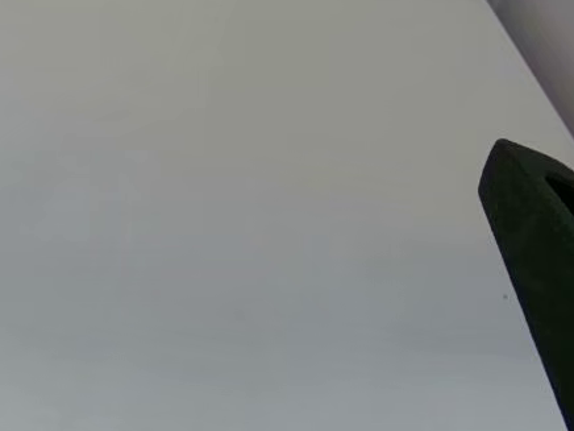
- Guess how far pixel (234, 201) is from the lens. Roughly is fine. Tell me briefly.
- Maybe 47 centimetres.
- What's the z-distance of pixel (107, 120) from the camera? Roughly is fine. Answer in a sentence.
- I'd estimate 50 centimetres.
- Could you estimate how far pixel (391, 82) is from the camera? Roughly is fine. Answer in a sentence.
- Pixel (391, 82) sits about 61 centimetres away.
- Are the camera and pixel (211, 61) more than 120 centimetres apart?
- No.
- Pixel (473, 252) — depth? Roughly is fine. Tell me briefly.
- Roughly 48 centimetres from the viewpoint.
